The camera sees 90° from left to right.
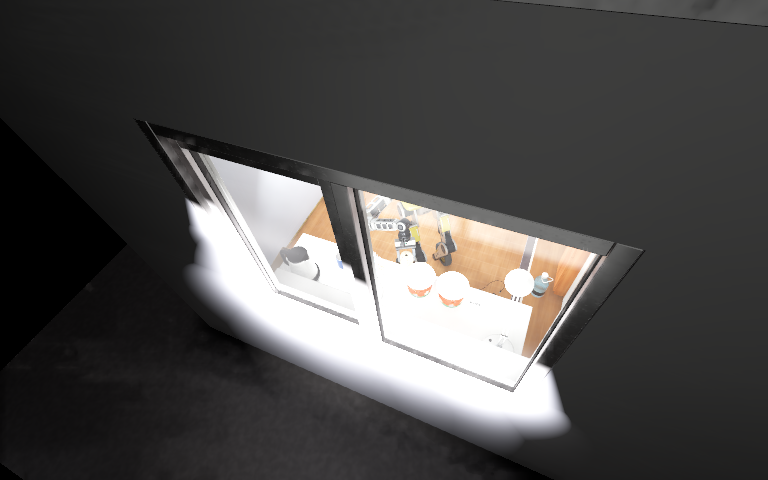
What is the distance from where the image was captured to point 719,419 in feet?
3.521

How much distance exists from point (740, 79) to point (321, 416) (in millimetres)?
2720

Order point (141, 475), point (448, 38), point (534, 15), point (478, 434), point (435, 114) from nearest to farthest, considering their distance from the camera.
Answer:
point (534, 15) < point (448, 38) < point (435, 114) < point (478, 434) < point (141, 475)

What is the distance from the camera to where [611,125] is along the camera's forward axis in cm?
58.0

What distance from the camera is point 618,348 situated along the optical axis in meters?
1.012

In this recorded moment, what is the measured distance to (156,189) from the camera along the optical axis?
4.779 ft

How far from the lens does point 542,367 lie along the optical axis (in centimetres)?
127.1

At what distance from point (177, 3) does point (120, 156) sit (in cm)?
83.5

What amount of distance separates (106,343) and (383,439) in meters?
2.327

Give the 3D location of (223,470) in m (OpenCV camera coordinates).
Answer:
(-1.028, 1.477, 2.488)

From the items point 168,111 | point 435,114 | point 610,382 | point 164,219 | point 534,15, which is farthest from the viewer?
point 164,219

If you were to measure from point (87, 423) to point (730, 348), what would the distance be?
140.30 inches

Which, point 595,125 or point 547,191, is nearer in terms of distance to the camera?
point 595,125

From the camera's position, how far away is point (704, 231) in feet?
2.136

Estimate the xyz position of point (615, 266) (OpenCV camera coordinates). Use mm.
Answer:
(474, 54, 795)

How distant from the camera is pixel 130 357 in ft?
9.863

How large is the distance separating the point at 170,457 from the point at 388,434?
4.737ft

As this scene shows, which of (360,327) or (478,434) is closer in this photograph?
(360,327)

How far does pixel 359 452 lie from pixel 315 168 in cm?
217.6

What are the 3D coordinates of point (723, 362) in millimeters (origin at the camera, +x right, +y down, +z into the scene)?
(773, 279, 885)

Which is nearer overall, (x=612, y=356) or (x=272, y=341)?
(x=612, y=356)

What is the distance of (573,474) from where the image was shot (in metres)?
2.068

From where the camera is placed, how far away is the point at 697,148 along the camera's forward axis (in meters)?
0.555
